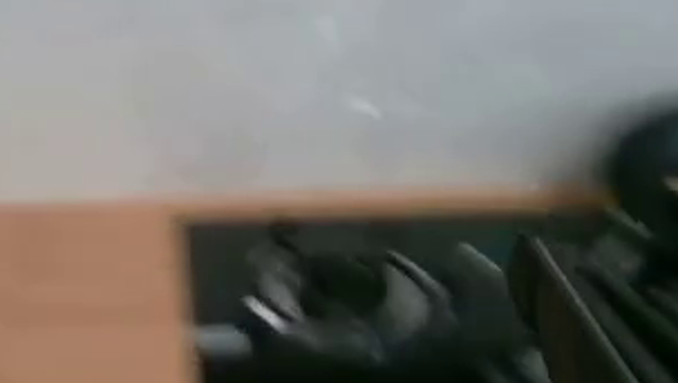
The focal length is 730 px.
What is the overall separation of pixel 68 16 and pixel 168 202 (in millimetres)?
269

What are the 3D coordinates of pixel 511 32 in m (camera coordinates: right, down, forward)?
(0.214, -0.202, 1.031)

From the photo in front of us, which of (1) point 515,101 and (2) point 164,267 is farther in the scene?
(1) point 515,101

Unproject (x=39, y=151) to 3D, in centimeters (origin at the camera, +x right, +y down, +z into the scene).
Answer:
(-39.7, -5.7, 91.9)

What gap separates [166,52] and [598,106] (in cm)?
61.1

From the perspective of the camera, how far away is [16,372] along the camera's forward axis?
0.623 m

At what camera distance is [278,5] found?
919 mm

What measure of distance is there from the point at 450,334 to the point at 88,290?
38.3 cm

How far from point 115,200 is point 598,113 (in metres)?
0.689

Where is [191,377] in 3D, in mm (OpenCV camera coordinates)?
(-135, 171, 647)

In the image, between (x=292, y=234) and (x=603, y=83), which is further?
(x=603, y=83)

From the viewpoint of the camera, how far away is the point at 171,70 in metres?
0.919

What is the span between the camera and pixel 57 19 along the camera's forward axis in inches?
33.36

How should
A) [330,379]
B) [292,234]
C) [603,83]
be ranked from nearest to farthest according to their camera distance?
[330,379] < [292,234] < [603,83]

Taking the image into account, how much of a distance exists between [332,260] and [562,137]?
1.555 feet

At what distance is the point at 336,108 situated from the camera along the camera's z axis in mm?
1011

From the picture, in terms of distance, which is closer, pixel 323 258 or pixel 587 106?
pixel 323 258

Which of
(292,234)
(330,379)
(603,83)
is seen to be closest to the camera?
(330,379)

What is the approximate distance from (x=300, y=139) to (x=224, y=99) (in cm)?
12.3

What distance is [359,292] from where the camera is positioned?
0.787 meters

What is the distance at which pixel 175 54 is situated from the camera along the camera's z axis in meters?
0.911

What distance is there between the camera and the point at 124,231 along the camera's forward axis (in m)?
0.878

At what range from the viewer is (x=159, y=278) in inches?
30.93
